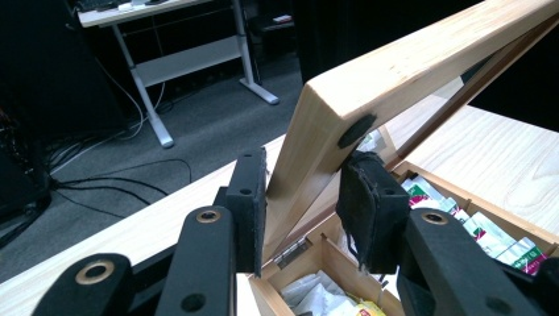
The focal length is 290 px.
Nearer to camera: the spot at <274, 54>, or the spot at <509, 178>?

the spot at <509, 178>

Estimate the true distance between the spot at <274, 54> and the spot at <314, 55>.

1.22 meters

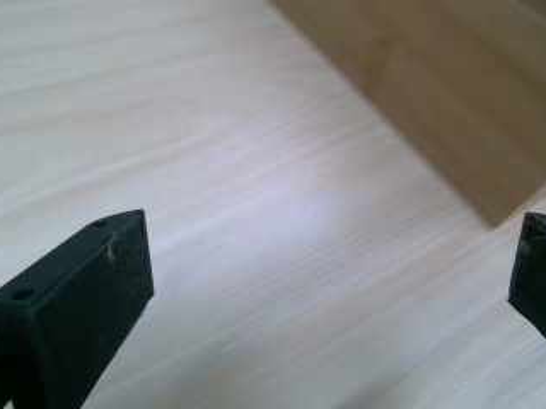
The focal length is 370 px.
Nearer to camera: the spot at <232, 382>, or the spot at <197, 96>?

the spot at <232, 382>

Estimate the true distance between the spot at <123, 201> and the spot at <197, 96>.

0.07 meters

